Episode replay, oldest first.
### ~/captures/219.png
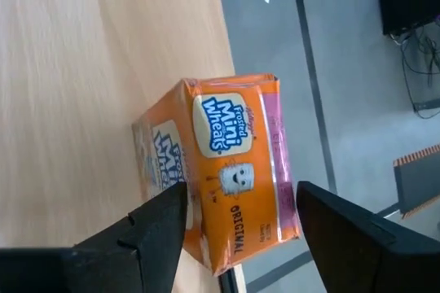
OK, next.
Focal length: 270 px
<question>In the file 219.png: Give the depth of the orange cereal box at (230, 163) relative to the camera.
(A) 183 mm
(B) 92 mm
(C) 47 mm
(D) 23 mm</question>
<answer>B</answer>
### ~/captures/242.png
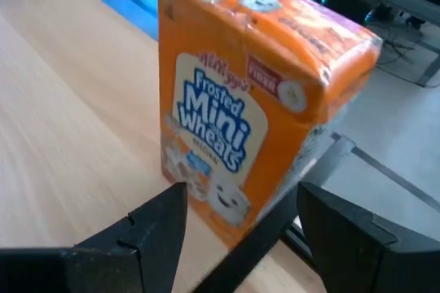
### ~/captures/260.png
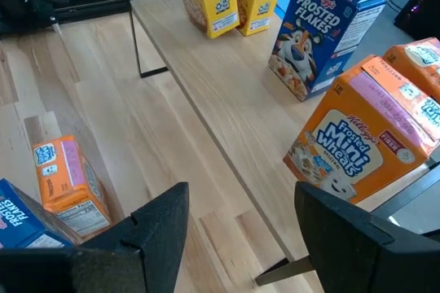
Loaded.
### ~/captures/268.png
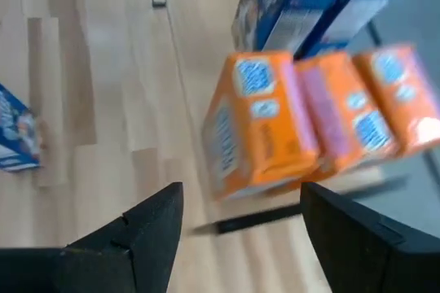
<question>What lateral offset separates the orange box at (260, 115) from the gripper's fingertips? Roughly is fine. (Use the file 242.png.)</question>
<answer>4 mm to the right</answer>
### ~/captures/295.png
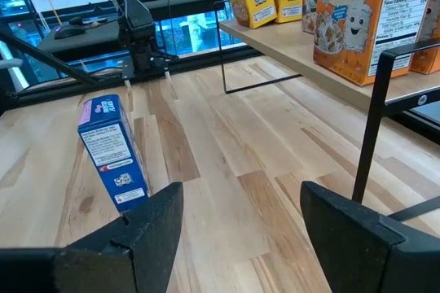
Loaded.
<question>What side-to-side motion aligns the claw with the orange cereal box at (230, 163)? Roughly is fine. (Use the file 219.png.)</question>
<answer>7 mm to the left</answer>
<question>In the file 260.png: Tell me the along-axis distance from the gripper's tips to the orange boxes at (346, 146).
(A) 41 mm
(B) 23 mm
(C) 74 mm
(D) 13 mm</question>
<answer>C</answer>
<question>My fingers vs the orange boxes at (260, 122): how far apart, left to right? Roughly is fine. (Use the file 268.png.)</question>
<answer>11 mm to the right</answer>
